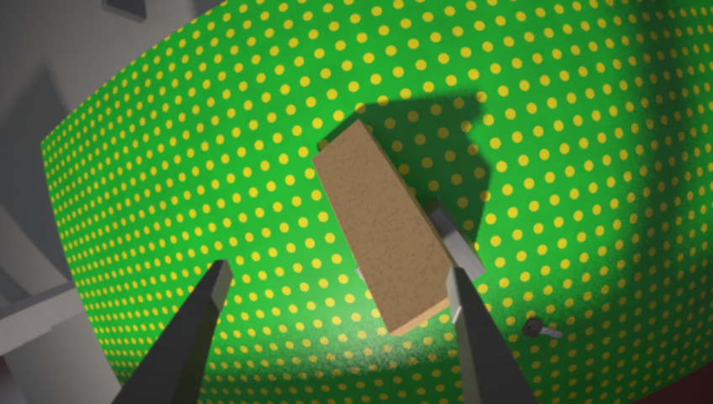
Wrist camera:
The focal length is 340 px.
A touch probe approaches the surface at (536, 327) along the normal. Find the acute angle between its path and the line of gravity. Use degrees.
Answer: 1°
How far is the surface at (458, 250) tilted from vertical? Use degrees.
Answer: 90°
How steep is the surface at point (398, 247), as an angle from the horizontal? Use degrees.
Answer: 39°
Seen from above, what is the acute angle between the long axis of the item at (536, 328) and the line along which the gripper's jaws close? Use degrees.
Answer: 17°
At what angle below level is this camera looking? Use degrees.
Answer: 76°
